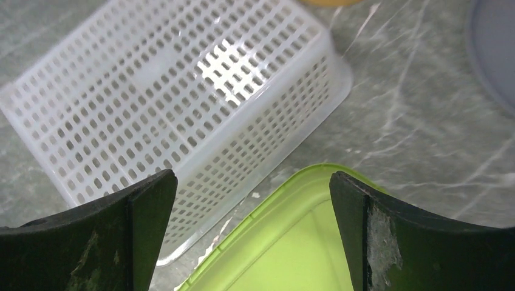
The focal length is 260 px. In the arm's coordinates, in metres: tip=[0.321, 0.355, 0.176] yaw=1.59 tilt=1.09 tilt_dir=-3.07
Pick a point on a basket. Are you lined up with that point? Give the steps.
Basket: pixel (190, 86)
Where the gripper would land, going straight down: (272, 190)
Gap right in the image: about -0.065 m
Gap up in the image: about 0.087 m
Image right, in the arm's axes = (cos(yaw), sin(yaw)) = (cos(1.59), sin(1.59)) = (-0.019, 1.000)
Image up, in the arm's axes = (-sin(yaw), cos(yaw)) = (-1.000, -0.019)
Move = gap right * image right + gap up * image up = -0.065 * (-0.019, 1.000) + 0.087 * (-1.000, -0.019) = (-0.086, -0.067) m
Target = tip + move = (0.321, 0.355) + (-0.086, -0.067) = (0.235, 0.288) m
Length of the move = sqrt((-0.086)^2 + (-0.067)^2) = 0.109 m
Lined up (within 0.02 m)? 0.109 >= 0.02, so no
